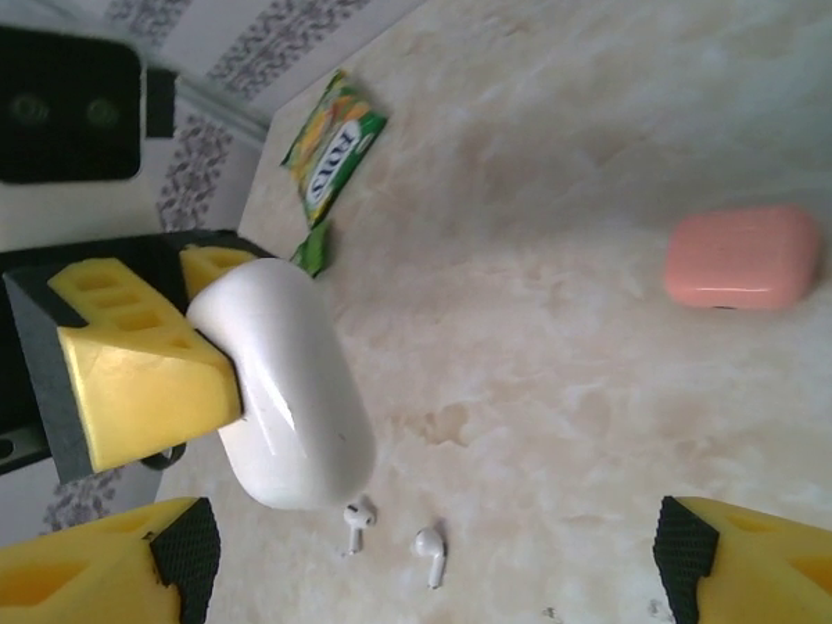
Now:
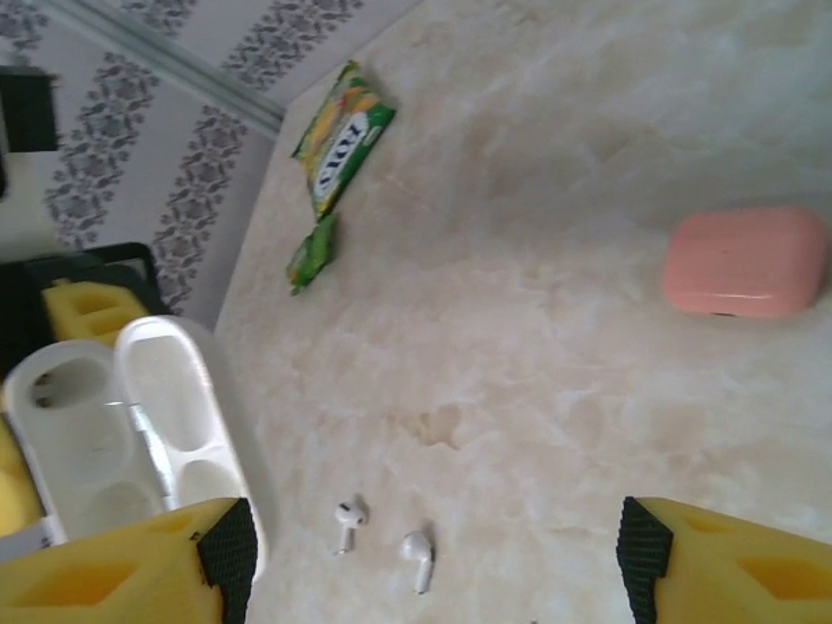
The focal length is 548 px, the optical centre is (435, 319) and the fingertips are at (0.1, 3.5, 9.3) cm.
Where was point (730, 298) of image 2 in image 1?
[729, 292]
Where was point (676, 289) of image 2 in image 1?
[676, 285]
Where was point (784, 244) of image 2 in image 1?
[778, 241]
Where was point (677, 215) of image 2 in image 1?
[674, 216]
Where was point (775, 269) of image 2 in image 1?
[771, 264]
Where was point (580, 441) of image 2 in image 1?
[588, 433]
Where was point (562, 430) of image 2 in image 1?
[569, 423]
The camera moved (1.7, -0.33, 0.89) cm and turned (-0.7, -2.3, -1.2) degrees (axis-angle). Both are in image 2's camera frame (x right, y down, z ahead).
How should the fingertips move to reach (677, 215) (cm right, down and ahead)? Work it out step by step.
Match in image 1: (674, 216)
Lens distortion: small
Without the rotation = (674, 216) rotated by (0.7, 2.3, 1.2) degrees = (704, 212)
Shift in x = 704 − 677 = 27 px
Pixels from centre = 704 − 435 = 269 px
Depth = (focal length × move right − pixels from centre × move ahead) / shift = (548 × 1.7 − 269 × 0.89) / 27 = (931.6 − 239.41) / 27 = 692.19 / 27 = 25.6 cm
Right of the camera = (x − centre x) × depth / focal length = (677 − 435) × 25.6 / 548 = 11.3 cm
Down from the camera = (y − centre y) × depth / focal length = (215 − 319) × 25.6 / 548 = -4.9 cm
From the fingertips = (right, down, depth) − fingertips = (11.3, -4.9, 25.6) − (0.1, 3.5, 9.3) = (11.2, -8.4, 16.3) cm
Between the fingers? no
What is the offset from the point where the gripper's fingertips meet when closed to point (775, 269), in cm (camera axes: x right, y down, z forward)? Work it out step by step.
Match in image 1: (771, 264)
Lens distortion: small
Without the rotation = (771, 264) rotated by (0.7, 2.3, 1.2) degrees = (804, 263)
Shift in x = 804 − 775 = 29 px
Pixels from centre = 804 − 435 = 369 px
Depth = (focal length × move right − pixels from centre × move ahead) / shift = (548 × 1.7 − 369 × 0.89) / 29 = (931.6 − 328.41) / 29 = 603.19 / 29 = 20.8 cm
Right of the camera ≈ 13.1 cm
Down from the camera ≈ -1.9 cm
From the fingertips = (right, down, depth) − fingertips = (13.1, -1.9, 20.8) − (0.1, 3.5, 9.3) = (13.0, -5.4, 11.5) cm
Between the fingers? no
